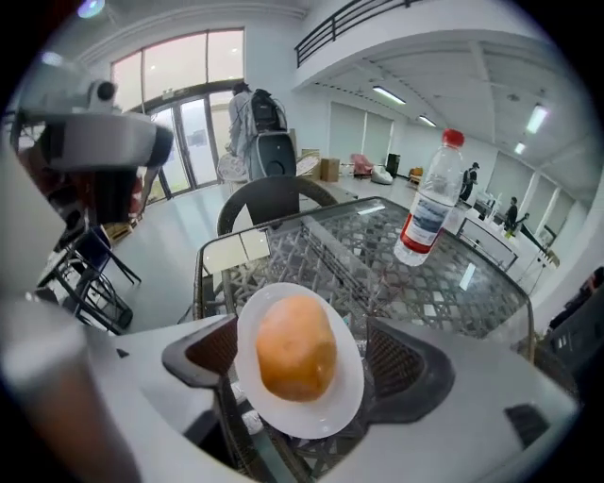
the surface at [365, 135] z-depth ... 393.6 cm.
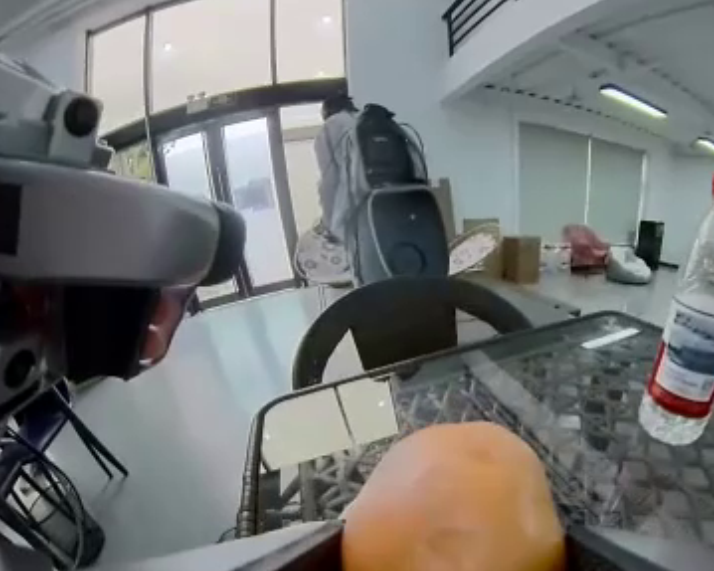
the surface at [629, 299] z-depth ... 286.7 cm.
